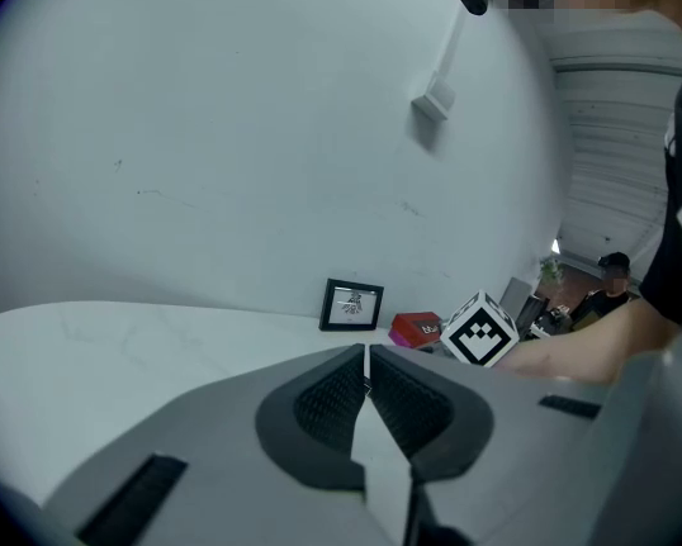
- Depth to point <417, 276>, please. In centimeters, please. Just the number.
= 52.5
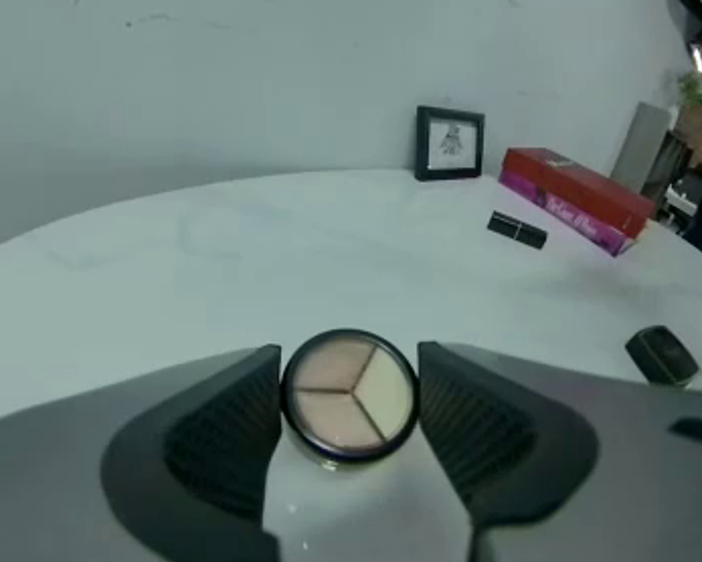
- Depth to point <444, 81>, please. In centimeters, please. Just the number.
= 39.4
